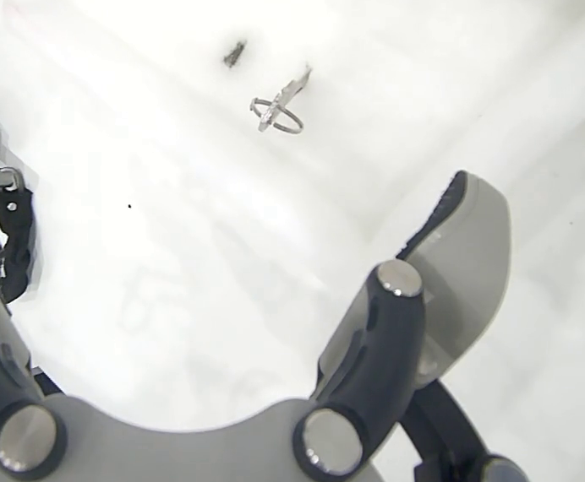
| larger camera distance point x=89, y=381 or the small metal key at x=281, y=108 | point x=89, y=381 |
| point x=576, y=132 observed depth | 17.3 cm |
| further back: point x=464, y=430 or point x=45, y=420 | point x=464, y=430 |
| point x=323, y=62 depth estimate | 18.4 cm |
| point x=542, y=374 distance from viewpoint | 23.4 cm |
